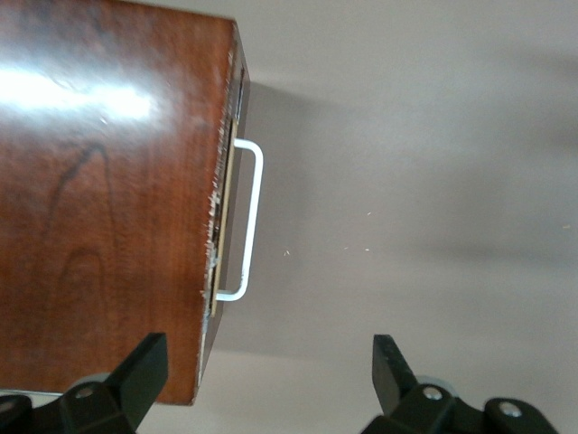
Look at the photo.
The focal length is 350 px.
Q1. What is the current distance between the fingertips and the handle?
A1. 21.4 centimetres

